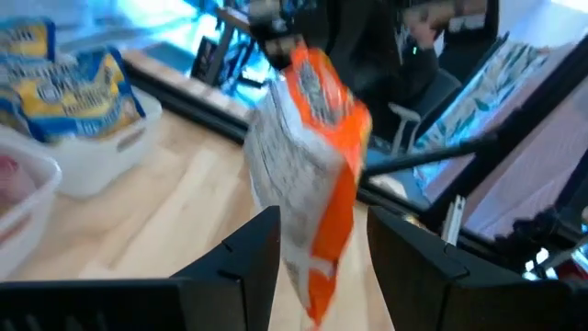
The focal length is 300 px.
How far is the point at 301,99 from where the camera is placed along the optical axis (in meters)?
0.15

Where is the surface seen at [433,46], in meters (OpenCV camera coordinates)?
(0.099, -0.088, 0.213)

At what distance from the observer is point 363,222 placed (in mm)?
577

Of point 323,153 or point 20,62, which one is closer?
point 323,153

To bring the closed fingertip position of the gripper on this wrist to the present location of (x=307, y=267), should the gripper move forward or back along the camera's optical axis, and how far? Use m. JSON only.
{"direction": "forward", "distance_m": 0.030}

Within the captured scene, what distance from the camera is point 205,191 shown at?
0.44m

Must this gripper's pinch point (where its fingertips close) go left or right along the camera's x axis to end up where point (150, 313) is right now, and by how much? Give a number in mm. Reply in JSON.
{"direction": "left", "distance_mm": 28}

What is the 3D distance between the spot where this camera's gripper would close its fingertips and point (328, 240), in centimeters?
2.6

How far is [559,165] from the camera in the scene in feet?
7.41

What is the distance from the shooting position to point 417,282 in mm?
71

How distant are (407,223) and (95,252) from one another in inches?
12.54

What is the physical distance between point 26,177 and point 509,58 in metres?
4.42

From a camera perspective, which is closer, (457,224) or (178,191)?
(178,191)

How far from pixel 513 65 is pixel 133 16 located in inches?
170.98

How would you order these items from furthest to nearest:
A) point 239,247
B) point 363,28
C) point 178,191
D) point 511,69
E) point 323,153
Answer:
point 511,69 > point 178,191 > point 363,28 > point 323,153 > point 239,247

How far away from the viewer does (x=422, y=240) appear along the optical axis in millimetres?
77

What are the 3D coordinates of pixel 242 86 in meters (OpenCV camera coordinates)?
(-0.560, -0.834, 3.046)

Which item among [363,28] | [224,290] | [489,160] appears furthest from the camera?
[489,160]

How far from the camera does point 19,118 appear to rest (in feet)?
0.92

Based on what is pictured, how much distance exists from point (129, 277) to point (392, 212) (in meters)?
0.52

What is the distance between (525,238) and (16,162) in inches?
35.27

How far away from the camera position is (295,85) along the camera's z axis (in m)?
0.15

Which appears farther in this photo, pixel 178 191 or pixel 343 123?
pixel 178 191

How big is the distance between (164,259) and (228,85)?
2.73 metres

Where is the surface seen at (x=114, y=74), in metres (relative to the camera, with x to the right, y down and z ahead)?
(-0.220, -0.113, 0.355)

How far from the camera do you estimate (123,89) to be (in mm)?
365

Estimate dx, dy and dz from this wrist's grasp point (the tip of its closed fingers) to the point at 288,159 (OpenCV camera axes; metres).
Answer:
(-0.014, -0.023, 0.030)
